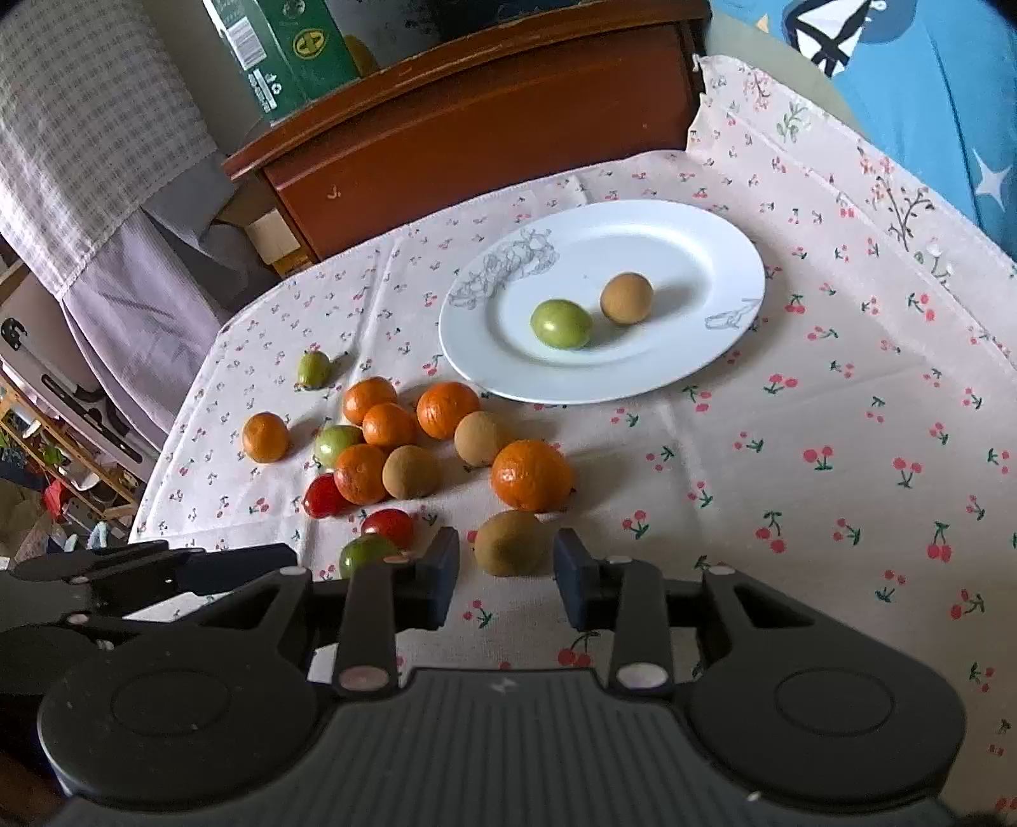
Relative to the white plate at <731, 280>, where is the brownish-green fruit at <512, 542> along the camera's left/right, up/down and forward/back axes? Answer: 130 millimeters to the left, 130 millimeters down, 63 millimeters back.
In the picture, is the brownish-green fruit at <512, 542> further left or further right than the cherry-print cloth at <827, 509>? Answer: Left.
in the photo, does the cherry-print cloth at <827, 509> have to go down or up to get to the white plate at <731, 280>? Answer: Up.
Can you confirm whether the brownish-green fruit at <512, 542> is narrower than 70 millimeters? Answer: Yes.
Does the cherry-print cloth at <827, 509> have to move farther from or closer to the camera to get to the white plate at <731, 280>? Answer: Farther.
